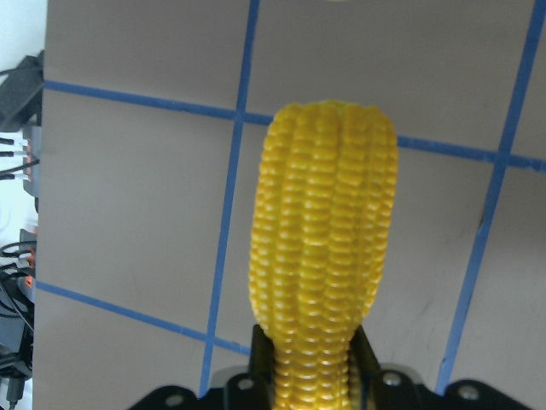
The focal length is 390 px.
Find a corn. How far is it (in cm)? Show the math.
Location: (325, 194)
Edge pixels: (250, 247), (382, 265)
Apparent span = sqrt((382 - 250)^2 + (265 - 247)^2) = 133 px
Real span ≈ 4.5 cm
Distance from the camera = focal length * real span / apparent span = 390 * 4.5 / 133 = 13.2 cm
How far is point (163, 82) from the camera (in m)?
0.40
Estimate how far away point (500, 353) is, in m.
0.36
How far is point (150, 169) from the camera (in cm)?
42.1
